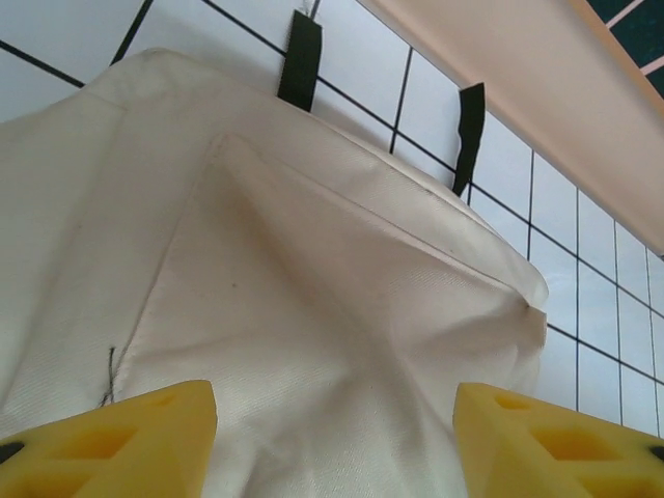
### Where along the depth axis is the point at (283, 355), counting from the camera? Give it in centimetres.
About 18.2 centimetres from the camera.

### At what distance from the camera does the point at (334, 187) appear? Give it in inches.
The point at (334, 187) sits about 8.3 inches away.

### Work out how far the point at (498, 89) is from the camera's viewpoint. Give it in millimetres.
Close to 447 millimetres.

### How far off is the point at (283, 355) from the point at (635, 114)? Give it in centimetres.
About 48.7 centimetres, straight-line.

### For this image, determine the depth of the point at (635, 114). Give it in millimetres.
448 millimetres.

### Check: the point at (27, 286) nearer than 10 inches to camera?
yep

